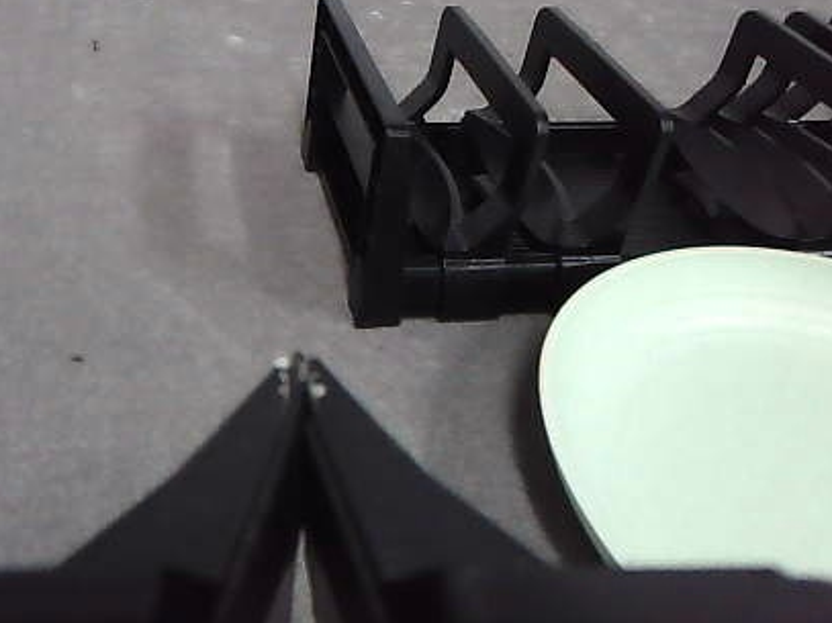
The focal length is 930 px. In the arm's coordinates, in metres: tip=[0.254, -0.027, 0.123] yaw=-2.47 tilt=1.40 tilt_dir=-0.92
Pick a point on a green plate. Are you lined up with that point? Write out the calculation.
Green plate: pixel (763, 425)
Spot straight below the gripper: below the picture
Error right in the picture ≈ 0.161 m
Error up in the picture ≈ 0.122 m
Picture right, in the arm's axes = (cos(yaw), sin(yaw)) = (cos(-2.47), sin(-2.47)) = (-0.783, -0.622)
Picture up, in the arm's axes = (-sin(yaw), cos(yaw)) = (0.622, -0.783)
Move = error right × picture right + error up × picture up = 0.161 × (-0.783, -0.622) + 0.122 × (0.622, -0.783) = (-0.050, -0.196) m
New position = tip + move = (0.254, -0.027) + (-0.050, -0.196) = (0.204, -0.223) m
Length of the move = √((-0.050)² + (-0.196)²) = 0.202 m
Lined up (within 0.02 m)? 0.202 ≥ 0.02, so no
